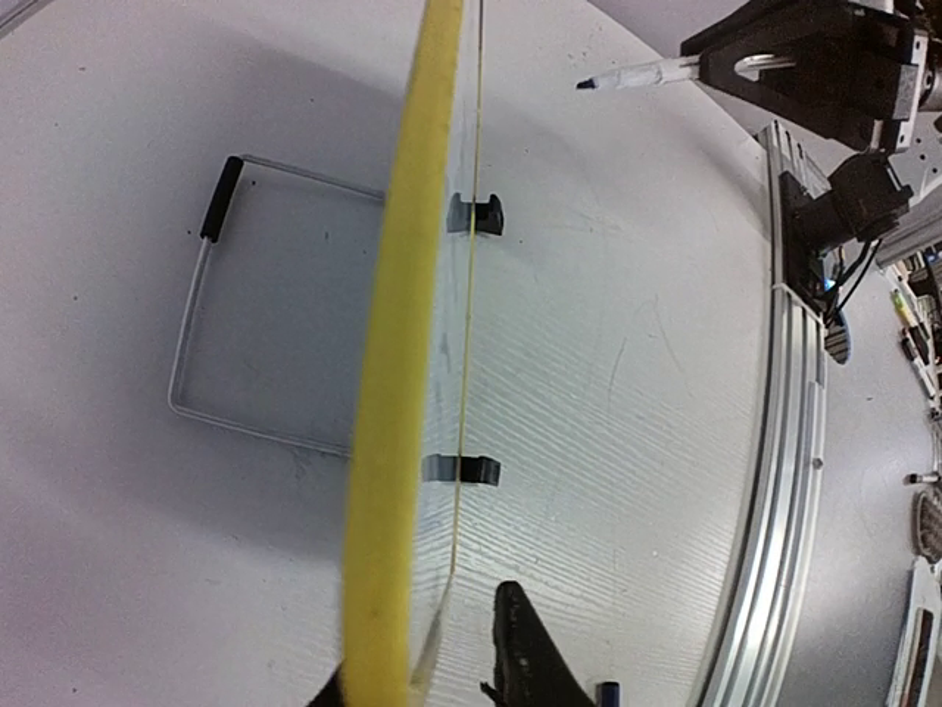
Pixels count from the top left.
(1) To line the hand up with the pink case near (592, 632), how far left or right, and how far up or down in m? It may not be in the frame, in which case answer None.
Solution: None
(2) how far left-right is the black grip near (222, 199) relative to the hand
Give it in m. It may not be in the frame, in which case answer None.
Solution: 0.133 to the left
